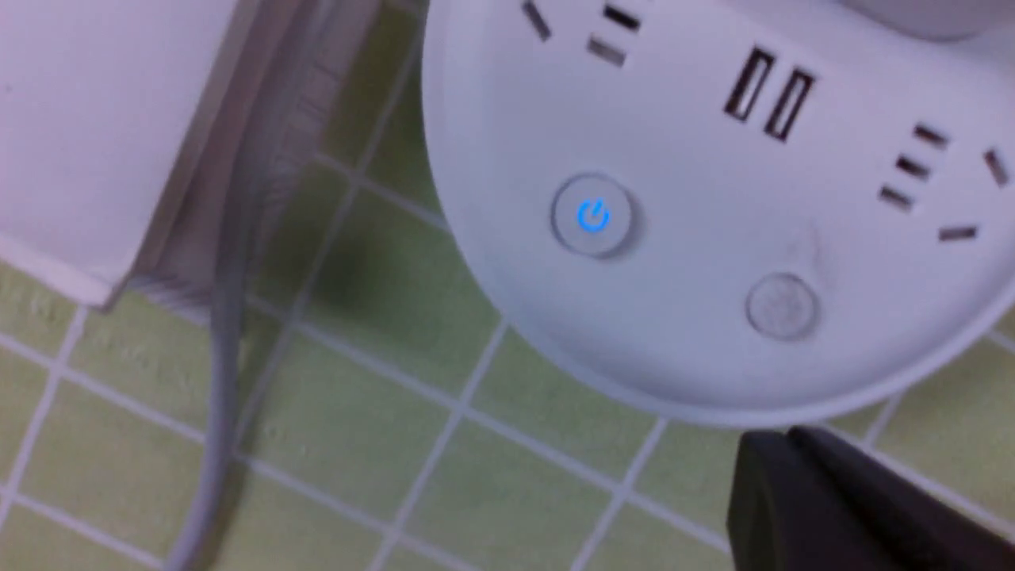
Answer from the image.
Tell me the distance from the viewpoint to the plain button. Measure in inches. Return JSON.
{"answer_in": 5.9}
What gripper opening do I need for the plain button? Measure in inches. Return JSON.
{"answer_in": 0.6}
